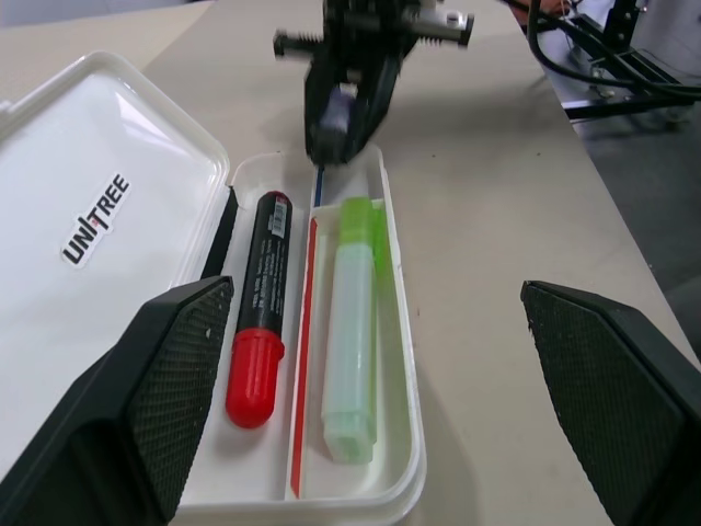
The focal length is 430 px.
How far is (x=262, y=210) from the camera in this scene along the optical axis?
9.02 inches

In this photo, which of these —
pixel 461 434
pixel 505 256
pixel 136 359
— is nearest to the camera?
pixel 136 359

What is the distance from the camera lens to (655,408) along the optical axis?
0.197 ft

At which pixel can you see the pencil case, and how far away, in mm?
(104,208), 190 mm

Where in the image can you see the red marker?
[259, 311]

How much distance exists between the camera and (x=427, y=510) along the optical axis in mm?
132

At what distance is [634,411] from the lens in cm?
6.4

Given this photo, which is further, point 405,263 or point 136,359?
point 405,263

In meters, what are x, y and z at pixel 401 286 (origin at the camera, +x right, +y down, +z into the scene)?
(0.022, 0.009, 0.183)

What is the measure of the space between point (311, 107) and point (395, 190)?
0.07m

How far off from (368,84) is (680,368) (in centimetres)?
19.3

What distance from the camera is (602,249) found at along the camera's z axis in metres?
0.20

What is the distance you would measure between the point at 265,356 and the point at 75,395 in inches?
4.36

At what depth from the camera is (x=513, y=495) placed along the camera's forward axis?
0.432 feet

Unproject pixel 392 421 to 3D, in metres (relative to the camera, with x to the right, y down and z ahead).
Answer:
(0.015, 0.056, 0.155)

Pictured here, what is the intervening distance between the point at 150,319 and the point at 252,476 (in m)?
0.10

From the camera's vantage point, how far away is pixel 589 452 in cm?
7.5

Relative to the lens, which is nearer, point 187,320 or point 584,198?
point 187,320

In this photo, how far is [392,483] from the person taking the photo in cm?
14.0
